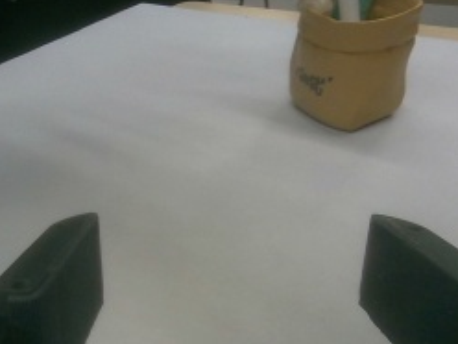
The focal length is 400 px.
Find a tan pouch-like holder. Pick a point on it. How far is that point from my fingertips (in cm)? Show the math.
Where the fingertips would meet: pixel (226, 242), depth ≈ 11.2 cm
Tan pouch-like holder: pixel (349, 58), depth ≈ 25.4 cm
Ahead = object depth − fingertip depth = 25.4 − 11.2 = 14.2 cm
Right of the fingertips ≈ 9.0 cm
Down from the fingertips ≈ -10.6 cm
Distance = √(ahead² + right² + down²) = √(14.2² + 9.0² + (-10.6)²) = 19.9 cm
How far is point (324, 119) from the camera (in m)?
0.292
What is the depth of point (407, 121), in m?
0.293
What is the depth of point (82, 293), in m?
0.085
